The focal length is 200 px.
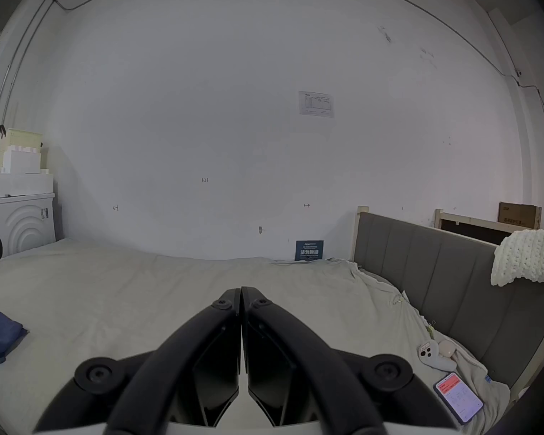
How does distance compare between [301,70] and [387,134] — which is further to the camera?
[387,134]

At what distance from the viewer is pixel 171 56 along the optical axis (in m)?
0.969

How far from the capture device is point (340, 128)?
118.3cm

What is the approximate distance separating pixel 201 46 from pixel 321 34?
876mm

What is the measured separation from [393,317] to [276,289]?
0.473 meters

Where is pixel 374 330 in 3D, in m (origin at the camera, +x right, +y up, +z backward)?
(0.331, -0.355, -0.535)

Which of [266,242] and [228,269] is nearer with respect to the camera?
[228,269]

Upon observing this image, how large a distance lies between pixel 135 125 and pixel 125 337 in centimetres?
123.4

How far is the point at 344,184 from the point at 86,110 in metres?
1.967

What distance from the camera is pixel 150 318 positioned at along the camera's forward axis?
1.702 ft

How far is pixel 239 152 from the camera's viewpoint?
113.7 centimetres

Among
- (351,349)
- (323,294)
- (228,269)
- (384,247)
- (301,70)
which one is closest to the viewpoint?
(351,349)

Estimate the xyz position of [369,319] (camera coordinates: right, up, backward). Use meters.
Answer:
(0.334, -0.344, -0.589)

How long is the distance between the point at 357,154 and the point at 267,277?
3.073 feet

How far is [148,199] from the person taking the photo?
1.112 meters

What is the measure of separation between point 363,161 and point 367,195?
0.226 metres

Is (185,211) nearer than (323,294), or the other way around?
(323,294)

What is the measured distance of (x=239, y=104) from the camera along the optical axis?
109.1 cm

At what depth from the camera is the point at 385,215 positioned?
130.1cm

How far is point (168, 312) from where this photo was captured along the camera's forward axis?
57.4 centimetres

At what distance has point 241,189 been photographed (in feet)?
3.841

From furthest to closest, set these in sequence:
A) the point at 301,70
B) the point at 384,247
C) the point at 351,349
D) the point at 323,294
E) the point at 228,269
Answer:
the point at 301,70 > the point at 228,269 > the point at 384,247 > the point at 323,294 > the point at 351,349

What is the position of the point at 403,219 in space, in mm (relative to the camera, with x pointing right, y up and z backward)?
(978, -34, -1326)
